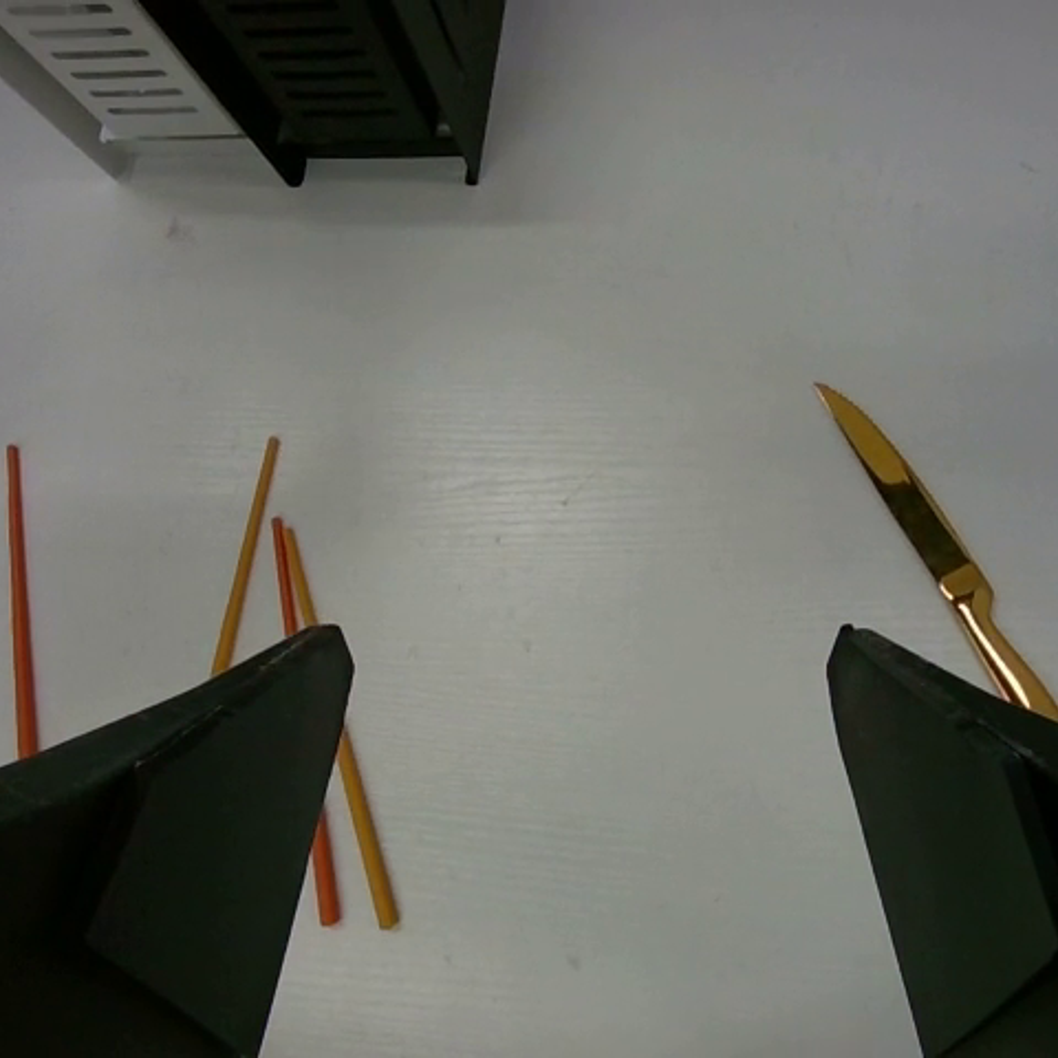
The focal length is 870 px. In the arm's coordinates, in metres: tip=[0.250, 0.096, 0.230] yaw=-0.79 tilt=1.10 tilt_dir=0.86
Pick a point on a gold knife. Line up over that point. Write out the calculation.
Gold knife: at (904, 499)
Where the gripper would land: (679, 702)
Gap right in the image ≈ 0.100 m
Gap up in the image ≈ 0.085 m
Image right, in the arm's axes = (cos(yaw), sin(yaw)) = (cos(-0.79), sin(-0.79)) = (0.704, -0.710)
Image up, in the arm's axes = (-sin(yaw), cos(yaw)) = (0.710, 0.704)
Move = gap right × image right + gap up × image up = 0.100 × (0.704, -0.710) + 0.085 × (0.710, 0.704) = (0.131, -0.011) m
Target = tip + move = (0.250, 0.096) + (0.131, -0.011) = (0.381, 0.085) m
Length of the move = √(0.131² + (-0.011)²) = 0.131 m
Lined up already (within 0.02 m)? 0.131 ≥ 0.02, so no
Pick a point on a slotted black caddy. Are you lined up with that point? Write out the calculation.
Slotted black caddy: at (362, 67)
Where the gripper would land: (679, 702)
Gap right in the image ≈ -0.126 m
Gap up in the image ≈ 0.274 m
Image right, in the arm's axes = (cos(yaw), sin(yaw)) = (cos(-0.79), sin(-0.79)) = (0.704, -0.710)
Image up, in the arm's axes = (-sin(yaw), cos(yaw)) = (0.710, 0.704)
Move = gap right × image right + gap up × image up = -0.126 × (0.704, -0.710) + 0.274 × (0.710, 0.704) = (0.106, 0.282) m
Target = tip + move = (0.250, 0.096) + (0.106, 0.282) = (0.356, 0.378) m
Length of the move = √(0.106² + 0.282²) = 0.301 m
Lined up (within 0.02 m)? 0.301 ≥ 0.02, so no
